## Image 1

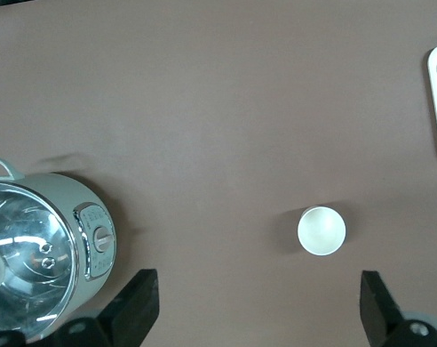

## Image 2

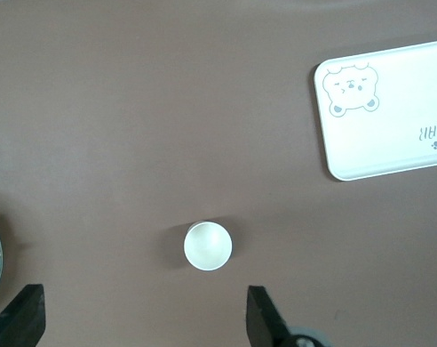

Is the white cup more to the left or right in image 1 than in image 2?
right
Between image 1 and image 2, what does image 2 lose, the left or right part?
left
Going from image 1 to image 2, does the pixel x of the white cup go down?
yes
